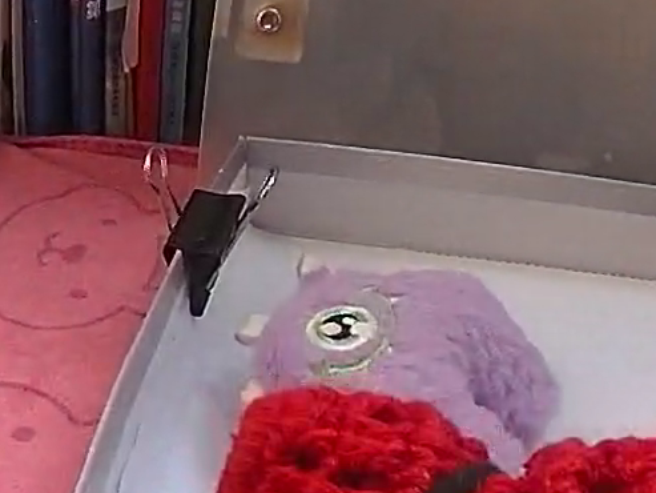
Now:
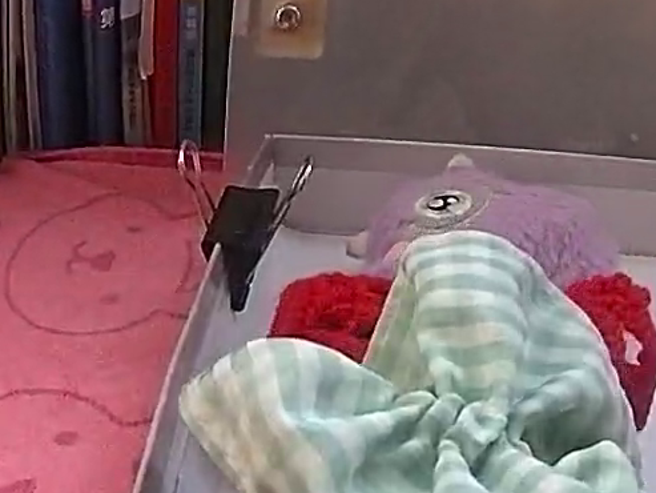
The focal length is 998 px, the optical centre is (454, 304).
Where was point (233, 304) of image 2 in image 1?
[192, 309]
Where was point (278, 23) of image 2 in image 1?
[259, 25]
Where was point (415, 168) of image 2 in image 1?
[386, 177]
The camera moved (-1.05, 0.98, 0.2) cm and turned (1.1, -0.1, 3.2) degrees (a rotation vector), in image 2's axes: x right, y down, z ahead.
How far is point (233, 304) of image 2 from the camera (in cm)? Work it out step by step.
Match in image 1: (192, 309)
Lens distortion: small
With the camera's turn undone = (192, 309) rotated by (-1.1, 0.1, -3.2) degrees = (195, 343)
Parallax in y = 343 - 304 = 39 px
Pixels from centre = 343 - 304 = 39 px
Depth = (focal length * move down - pixels from centre * move ahead) / parallax = (998 * 0.98 - 39 * 0.2) / 39 = (978.04 - 7.8) / 39 = 970.24 / 39 = 24.9 cm
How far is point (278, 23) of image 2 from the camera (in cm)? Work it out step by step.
Match in image 1: (259, 25)
Lens distortion: too large to triangulate
Depth by eye ≈ 30.3 cm
